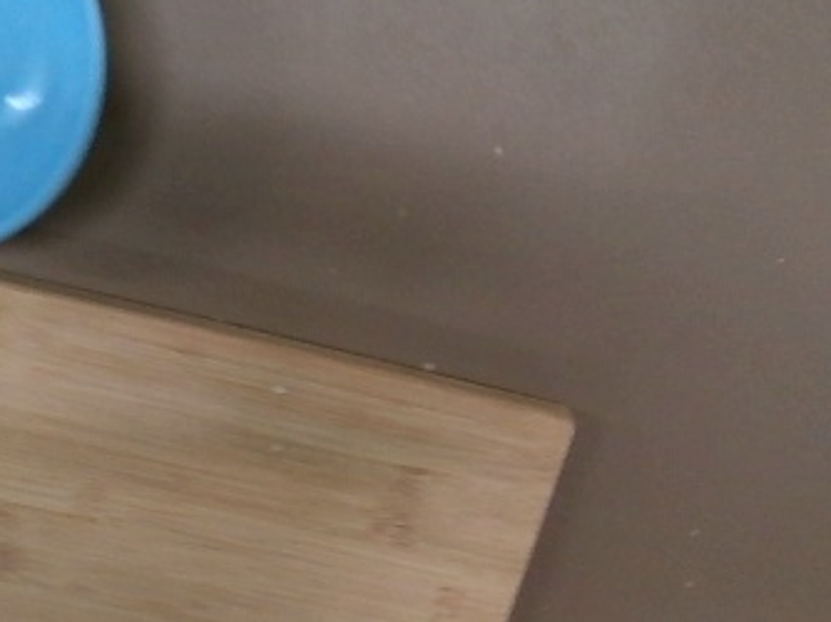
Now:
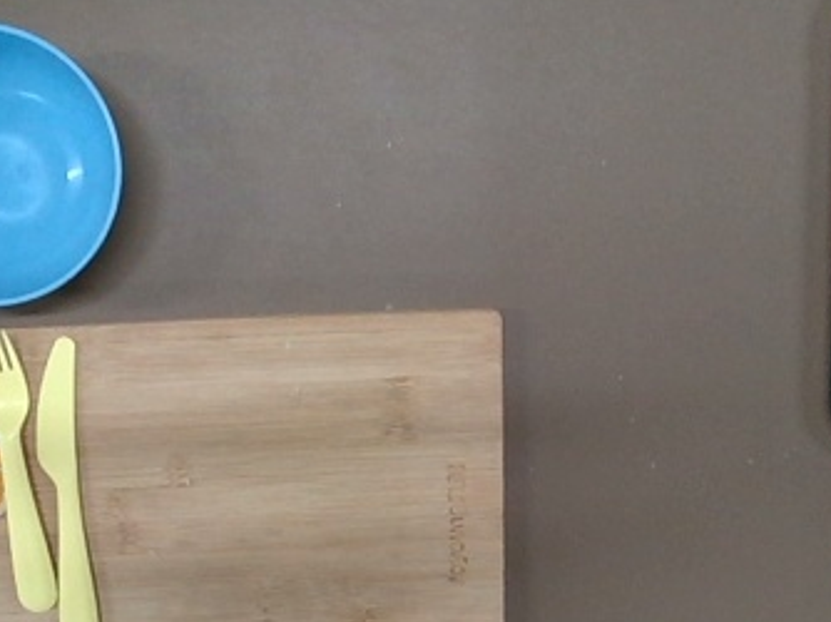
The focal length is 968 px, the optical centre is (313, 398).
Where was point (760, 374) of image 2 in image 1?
out of view
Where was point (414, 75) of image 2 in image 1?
[568, 63]
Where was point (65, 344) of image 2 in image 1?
out of view
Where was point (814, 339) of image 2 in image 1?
out of view
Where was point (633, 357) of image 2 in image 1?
[720, 515]
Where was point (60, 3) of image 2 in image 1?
out of view
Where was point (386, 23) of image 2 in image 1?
out of view
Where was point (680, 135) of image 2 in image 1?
out of view
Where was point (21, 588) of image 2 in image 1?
out of view
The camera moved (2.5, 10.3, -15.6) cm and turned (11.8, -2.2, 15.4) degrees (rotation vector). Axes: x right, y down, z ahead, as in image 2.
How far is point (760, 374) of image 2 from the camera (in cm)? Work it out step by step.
Match in image 1: out of view, so can't triangulate
Depth by eye ≈ 53.6 cm
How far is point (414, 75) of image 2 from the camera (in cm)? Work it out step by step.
Match in image 1: (568, 63)
Lens distortion: small
With the camera's turn undone = (568, 63) rotated by (-11.8, 2.2, -15.4) degrees = (525, 213)
Parallax in y = 213 − 75 = 138 px
Pixels from centre = 213 − 398 = -185 px
Depth = (focal length × move down − pixels from centre × move ahead) / parallax = (968 × 10.3 − (-185) × (-15.6)) / 138 = (9970.4 − 2886) / 138 = 7084.4 / 138 = 51.3 cm
